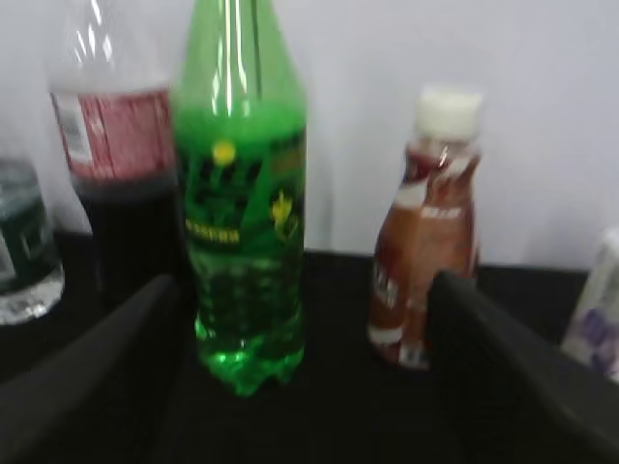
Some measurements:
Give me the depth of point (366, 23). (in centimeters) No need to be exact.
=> 34 cm
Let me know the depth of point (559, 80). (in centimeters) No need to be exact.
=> 35 cm
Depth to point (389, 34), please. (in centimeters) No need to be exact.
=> 34 cm
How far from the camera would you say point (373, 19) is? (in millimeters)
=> 336 mm
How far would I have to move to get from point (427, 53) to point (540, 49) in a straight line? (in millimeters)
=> 78 mm
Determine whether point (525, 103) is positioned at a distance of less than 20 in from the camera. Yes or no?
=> Yes
